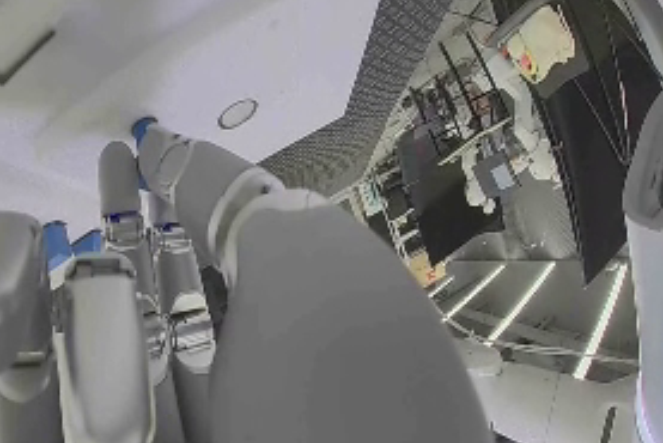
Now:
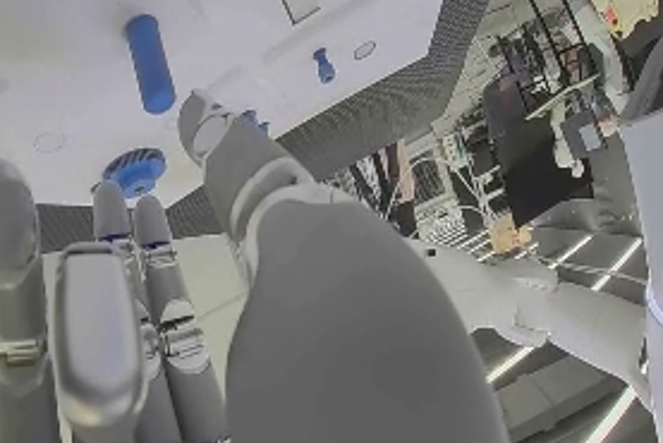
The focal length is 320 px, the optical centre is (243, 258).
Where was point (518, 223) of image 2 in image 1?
[433, 261]
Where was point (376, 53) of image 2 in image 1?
[261, 116]
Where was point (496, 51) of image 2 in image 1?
[409, 102]
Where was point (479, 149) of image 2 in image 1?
[394, 194]
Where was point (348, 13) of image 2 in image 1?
[190, 52]
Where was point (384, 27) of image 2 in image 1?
[272, 77]
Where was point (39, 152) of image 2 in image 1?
out of view
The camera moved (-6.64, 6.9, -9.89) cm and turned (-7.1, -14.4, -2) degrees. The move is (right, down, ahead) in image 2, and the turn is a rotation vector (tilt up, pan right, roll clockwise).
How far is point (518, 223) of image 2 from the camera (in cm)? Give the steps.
Match in image 1: (433, 261)
Lens distortion: too large to triangulate
Estimated depth ≈ 263.0 cm
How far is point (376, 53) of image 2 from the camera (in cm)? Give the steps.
Match in image 1: (261, 116)
Lens distortion: too large to triangulate
Estimated depth ≈ 26.8 cm
